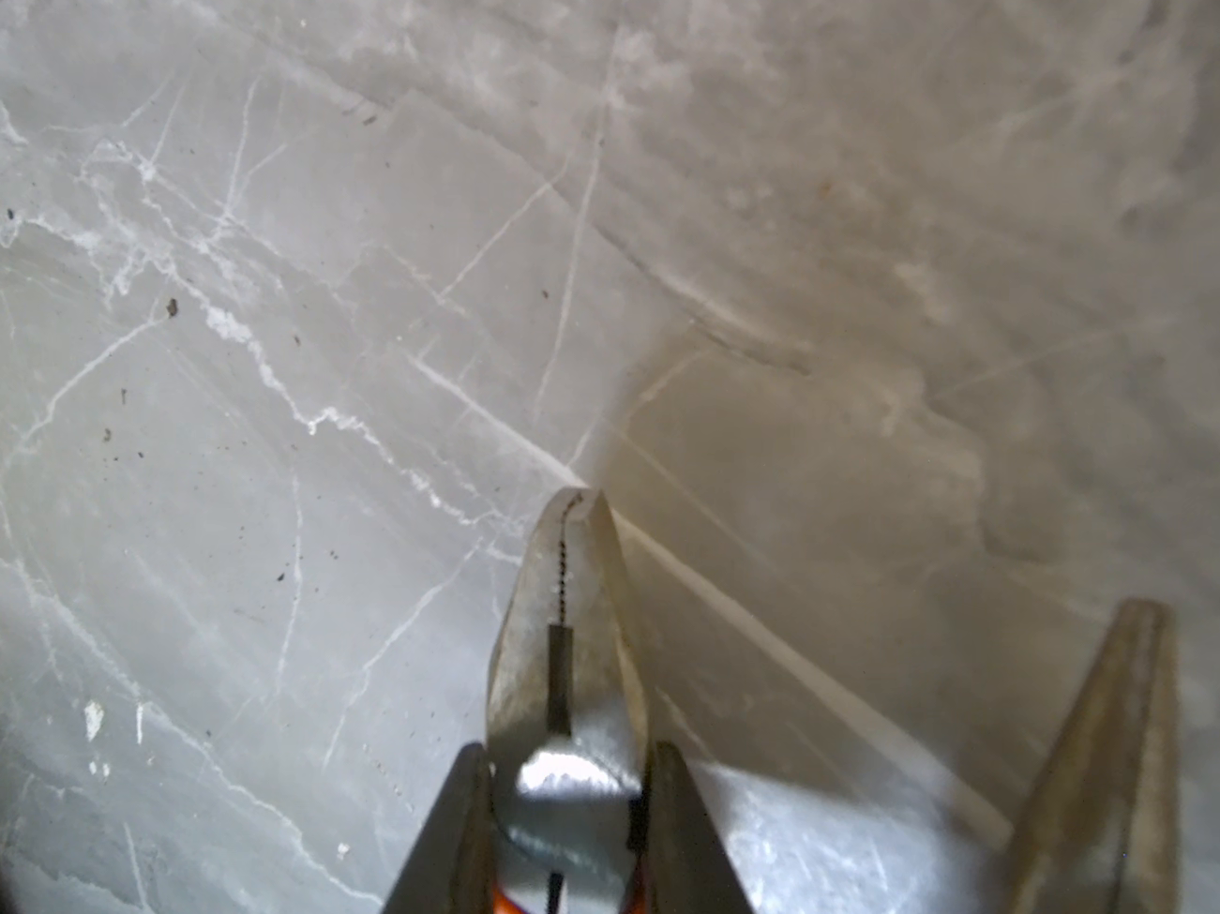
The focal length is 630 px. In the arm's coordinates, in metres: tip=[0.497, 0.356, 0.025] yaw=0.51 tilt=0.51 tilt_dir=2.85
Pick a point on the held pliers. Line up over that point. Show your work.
Held pliers: pixel (561, 680)
Spot straight below the gripper: (559, 780)
Offset right in the image ≈ 0.005 m
Offset up in the image ≈ 0.021 m
Image right, in the arm's axes = (cos(yaw), sin(yaw)) = (cos(0.51), sin(0.51)) = (0.873, 0.488)
Image up, in the arm's axes = (-sin(yaw), cos(yaw)) = (-0.488, 0.873)
Move = offset right · image right + offset up · image up = 0.005 · (0.873, 0.488) + 0.021 · (-0.488, 0.873) = (-0.006, 0.021) m
Target = tip + move = (0.497, 0.356) + (-0.006, 0.021) = (0.491, 0.377) m
Length of the move = √((-0.006)² + 0.021²) = 0.022 m
Lined up to begin with (within 0.02 m)? 0.022 ≥ 0.02, so no
